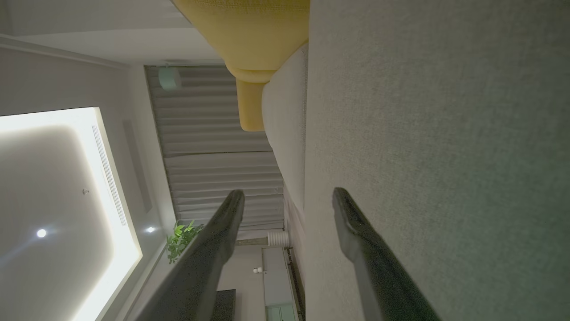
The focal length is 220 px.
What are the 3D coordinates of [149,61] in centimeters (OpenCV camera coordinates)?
(-183.5, -158.2, 292.0)

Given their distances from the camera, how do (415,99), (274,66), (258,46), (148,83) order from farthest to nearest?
(148,83) → (274,66) → (258,46) → (415,99)

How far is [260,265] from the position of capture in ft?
11.621

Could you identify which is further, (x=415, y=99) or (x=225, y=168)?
(x=225, y=168)

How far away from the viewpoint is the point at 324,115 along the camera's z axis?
0.938ft

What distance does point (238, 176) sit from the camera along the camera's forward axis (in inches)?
160.10

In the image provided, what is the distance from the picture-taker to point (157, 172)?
150.44 inches

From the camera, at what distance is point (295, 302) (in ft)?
8.090

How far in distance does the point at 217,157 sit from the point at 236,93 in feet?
3.702

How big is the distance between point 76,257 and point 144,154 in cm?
188.7

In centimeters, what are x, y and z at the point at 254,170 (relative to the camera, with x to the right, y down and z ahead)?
(-55.9, -14.6, 406.7)

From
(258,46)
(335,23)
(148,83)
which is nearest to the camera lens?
(335,23)

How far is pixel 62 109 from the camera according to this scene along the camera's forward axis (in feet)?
7.204

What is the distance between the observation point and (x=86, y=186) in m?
2.473

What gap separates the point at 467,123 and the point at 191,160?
416.3 centimetres

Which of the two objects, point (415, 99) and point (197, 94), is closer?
point (415, 99)

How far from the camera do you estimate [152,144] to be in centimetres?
365.2

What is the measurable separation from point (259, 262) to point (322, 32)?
370.3 cm

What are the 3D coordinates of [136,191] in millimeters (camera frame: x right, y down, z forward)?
(-2359, 209, 3455)

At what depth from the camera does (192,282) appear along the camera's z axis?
66 millimetres

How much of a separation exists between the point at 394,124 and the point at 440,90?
0.040 meters

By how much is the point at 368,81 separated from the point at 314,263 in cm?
30.3

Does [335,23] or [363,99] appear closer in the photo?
[363,99]
